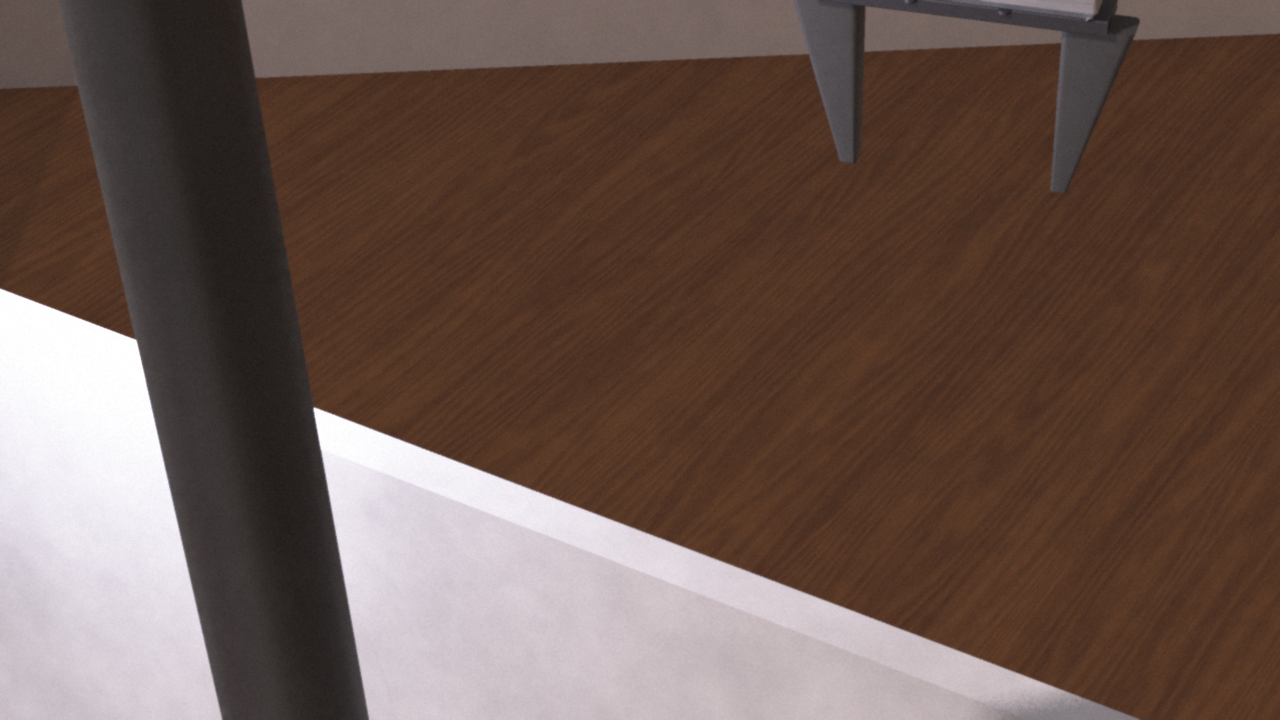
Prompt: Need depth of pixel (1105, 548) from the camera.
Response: 2978 mm

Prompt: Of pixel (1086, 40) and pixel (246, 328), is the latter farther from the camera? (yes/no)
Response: no

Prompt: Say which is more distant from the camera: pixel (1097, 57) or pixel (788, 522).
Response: pixel (788, 522)

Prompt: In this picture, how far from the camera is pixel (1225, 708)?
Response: 2764 mm

